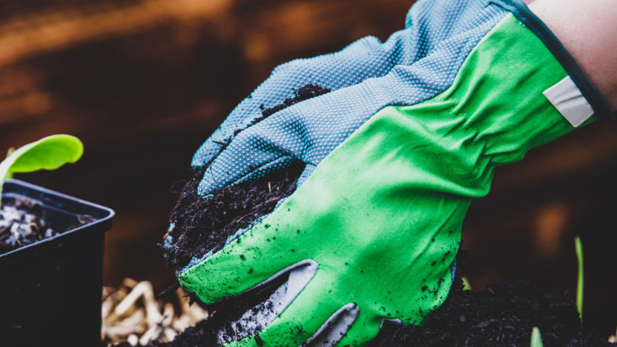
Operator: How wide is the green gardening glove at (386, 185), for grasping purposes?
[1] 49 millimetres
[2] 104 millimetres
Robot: 2
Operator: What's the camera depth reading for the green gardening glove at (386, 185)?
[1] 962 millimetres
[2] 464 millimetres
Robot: 2
